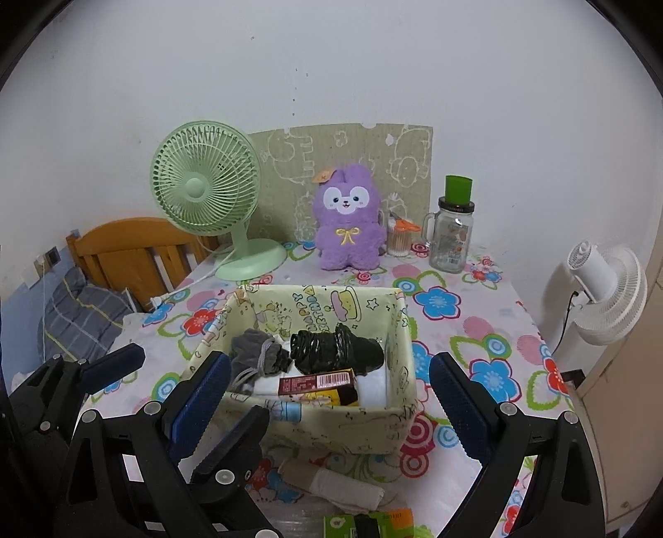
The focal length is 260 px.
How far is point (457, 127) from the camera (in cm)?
43.2
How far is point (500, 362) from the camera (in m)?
0.282
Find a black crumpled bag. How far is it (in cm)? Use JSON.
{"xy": [336, 352], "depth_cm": 26.1}
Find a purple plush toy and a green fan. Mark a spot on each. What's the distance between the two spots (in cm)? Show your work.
Purple plush toy: pixel (348, 219), depth: about 47.5 cm
Green fan: pixel (207, 182), depth: about 35.6 cm
Offset across the image: about 23.7 cm
Depth offset = 47.5 - 35.6 = 11.9 cm
Distance = sqrt(offset across the image^2 + depth offset^2) = sqrt(23.7^2 + 11.9^2) = 26.5 cm
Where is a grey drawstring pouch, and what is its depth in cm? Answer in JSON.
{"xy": [257, 356], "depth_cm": 25.8}
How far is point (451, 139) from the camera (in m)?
0.452
